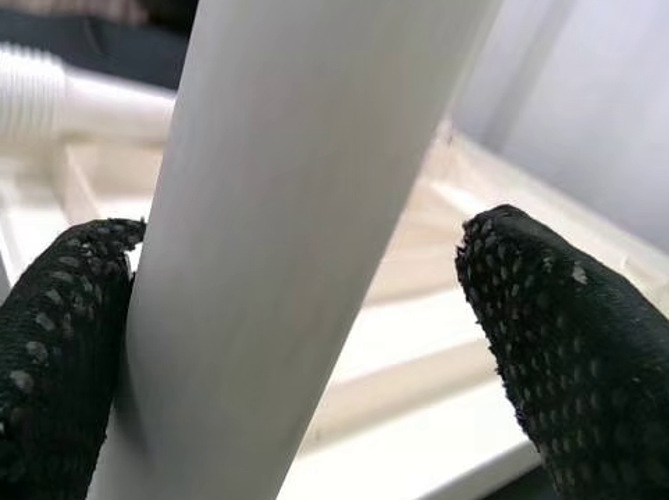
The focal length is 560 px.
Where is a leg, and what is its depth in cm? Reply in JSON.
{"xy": [335, 82], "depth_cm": 6.2}
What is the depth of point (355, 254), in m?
0.071
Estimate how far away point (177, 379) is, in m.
0.076
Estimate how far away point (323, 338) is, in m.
0.075
